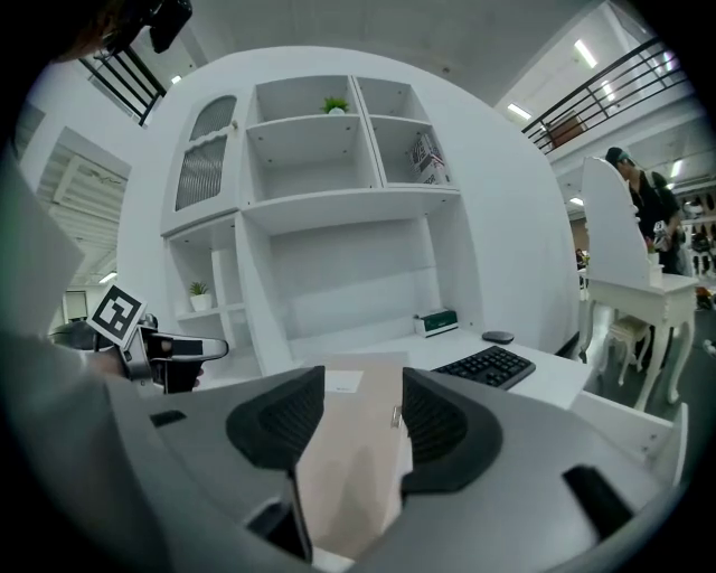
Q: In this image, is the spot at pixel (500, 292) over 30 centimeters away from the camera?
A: Yep.
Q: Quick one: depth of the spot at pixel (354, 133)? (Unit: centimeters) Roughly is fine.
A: It's about 51 centimeters away.
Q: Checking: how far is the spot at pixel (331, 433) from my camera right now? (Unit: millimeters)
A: Somewhere near 171 millimeters.
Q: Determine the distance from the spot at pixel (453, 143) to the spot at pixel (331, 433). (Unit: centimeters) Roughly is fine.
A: About 93 centimeters, straight-line.
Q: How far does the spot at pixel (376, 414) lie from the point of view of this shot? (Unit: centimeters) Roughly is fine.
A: Approximately 19 centimeters.
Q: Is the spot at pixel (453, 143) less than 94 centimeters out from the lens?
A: Yep.
